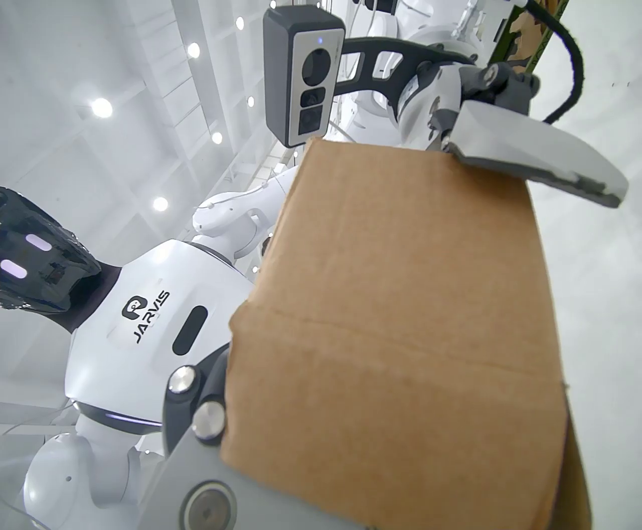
the spot at pixel (433, 110) compared to the spot at pixel (97, 362), nearer	spot at pixel (433, 110)
the carton at (400, 327) distance from viewpoint (inches)	2.3
the spot at pixel (386, 295) camera range (inches)	2.5
true distance the carton at (400, 327) to the spot at pixel (227, 179) (inches)	217.2
